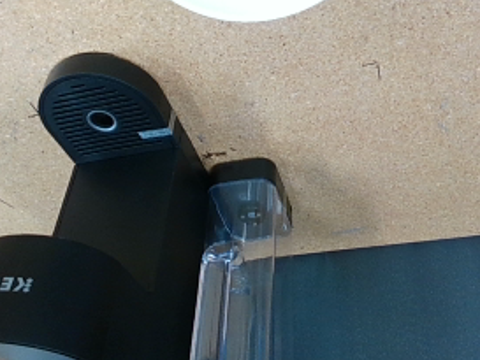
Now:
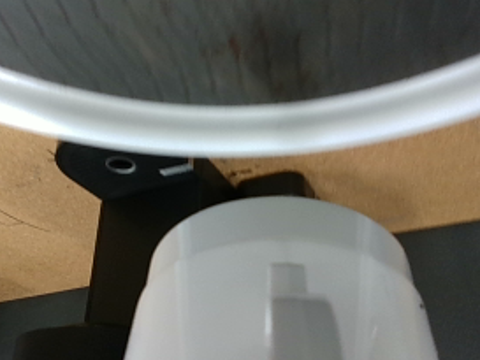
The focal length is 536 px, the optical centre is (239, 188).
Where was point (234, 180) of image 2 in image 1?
[208, 162]
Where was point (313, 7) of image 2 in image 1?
out of view
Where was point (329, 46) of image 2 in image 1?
out of view
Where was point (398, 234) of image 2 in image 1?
[359, 250]
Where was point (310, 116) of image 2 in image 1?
out of view
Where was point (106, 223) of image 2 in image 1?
[77, 183]
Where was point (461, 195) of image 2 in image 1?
[421, 208]
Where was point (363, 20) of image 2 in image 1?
out of view
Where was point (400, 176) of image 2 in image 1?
[366, 178]
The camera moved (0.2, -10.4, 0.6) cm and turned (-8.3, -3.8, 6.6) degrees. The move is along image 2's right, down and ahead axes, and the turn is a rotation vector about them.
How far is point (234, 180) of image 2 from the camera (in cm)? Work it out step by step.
Match in image 1: (208, 162)
Lens distortion: small
Without the rotation = (208, 162) rotated by (8.3, 3.8, -6.6) degrees = (236, 85)
Shift in y = 85 − 180 = -95 px
Pixels from centre = 85 − 188 = -103 px
Depth = (focal length × move down − pixels from centre × move ahead) / shift = (536 × (-10.4) − (-103) × 0.6) / (-95) = (-5574.4 − (-61.8)) / (-95) = -5512.6 / (-95) = 58.0 cm
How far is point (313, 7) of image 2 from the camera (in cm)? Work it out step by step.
Match in image 1: out of view, so can't triangulate
Depth ≈ 15.3 cm
